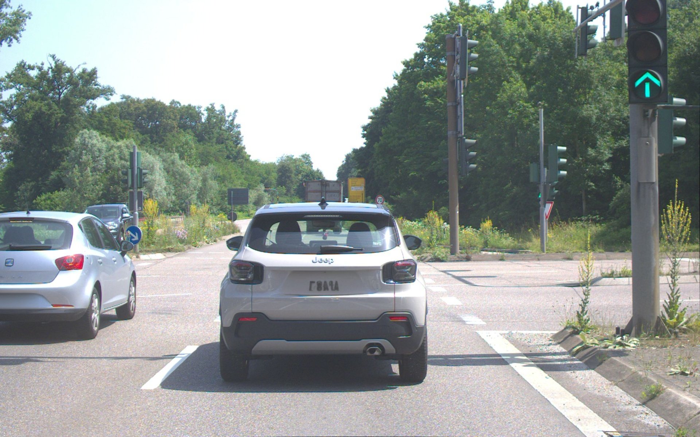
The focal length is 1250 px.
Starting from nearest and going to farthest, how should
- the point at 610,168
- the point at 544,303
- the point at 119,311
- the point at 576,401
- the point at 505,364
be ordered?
1. the point at 576,401
2. the point at 505,364
3. the point at 119,311
4. the point at 544,303
5. the point at 610,168

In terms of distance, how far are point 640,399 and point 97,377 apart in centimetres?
468

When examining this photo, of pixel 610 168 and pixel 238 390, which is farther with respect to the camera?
pixel 610 168

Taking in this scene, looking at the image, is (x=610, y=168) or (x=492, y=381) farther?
(x=610, y=168)

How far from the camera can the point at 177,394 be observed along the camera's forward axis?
33.0 feet

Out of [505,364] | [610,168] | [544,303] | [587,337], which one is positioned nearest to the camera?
[505,364]

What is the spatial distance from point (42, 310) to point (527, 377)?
5.19 meters

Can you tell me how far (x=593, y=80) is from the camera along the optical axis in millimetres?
59178

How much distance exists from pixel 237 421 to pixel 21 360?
406 centimetres

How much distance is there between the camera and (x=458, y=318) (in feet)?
54.9

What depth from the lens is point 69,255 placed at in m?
13.3

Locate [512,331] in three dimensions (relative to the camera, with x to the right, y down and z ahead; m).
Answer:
(1.99, 1.41, 15.08)

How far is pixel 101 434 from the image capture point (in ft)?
27.3

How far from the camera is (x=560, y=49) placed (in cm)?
5985

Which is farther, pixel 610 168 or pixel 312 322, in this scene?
pixel 610 168

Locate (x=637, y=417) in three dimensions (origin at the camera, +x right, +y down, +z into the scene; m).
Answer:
(2.14, 1.49, 9.21)

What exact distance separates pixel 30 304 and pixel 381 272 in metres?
4.73

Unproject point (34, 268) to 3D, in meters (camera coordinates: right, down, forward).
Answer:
(-3.29, 0.57, 13.12)

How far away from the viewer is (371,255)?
9.97 m

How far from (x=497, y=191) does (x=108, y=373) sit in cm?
5584

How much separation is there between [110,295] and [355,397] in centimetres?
533

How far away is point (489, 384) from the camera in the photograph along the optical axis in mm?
10795

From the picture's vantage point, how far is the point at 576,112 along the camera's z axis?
59.4 meters
